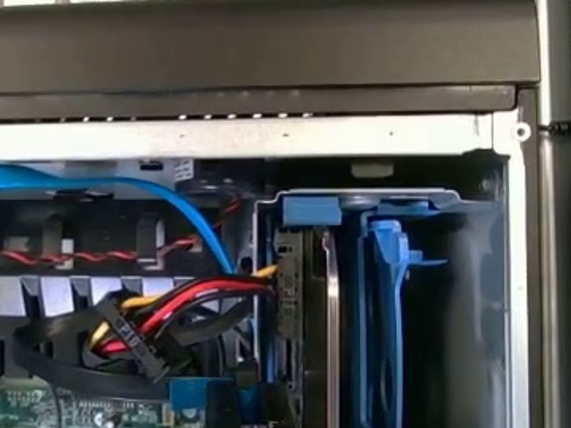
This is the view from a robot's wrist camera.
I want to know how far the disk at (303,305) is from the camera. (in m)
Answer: Around 0.189 metres.
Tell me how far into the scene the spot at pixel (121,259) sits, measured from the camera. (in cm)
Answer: About 22.8 centimetres from the camera.
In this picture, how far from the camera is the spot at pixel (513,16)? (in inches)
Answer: Depth: 6.9 inches.
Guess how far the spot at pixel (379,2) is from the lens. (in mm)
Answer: Estimated at 177 millimetres.
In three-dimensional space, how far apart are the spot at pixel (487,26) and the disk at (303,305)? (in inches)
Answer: Around 3.6 inches.
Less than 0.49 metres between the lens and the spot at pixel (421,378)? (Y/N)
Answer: Y.
